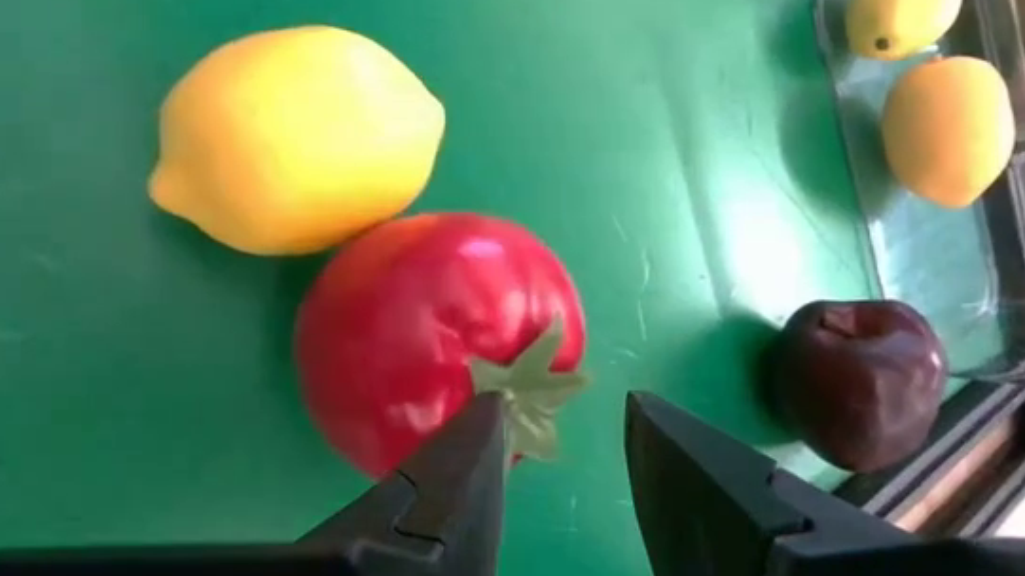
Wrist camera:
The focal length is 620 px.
1. position of the lemon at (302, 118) wrt camera, x right, y up, z backward, units centimeters?
-4.6, 4.1, -13.0
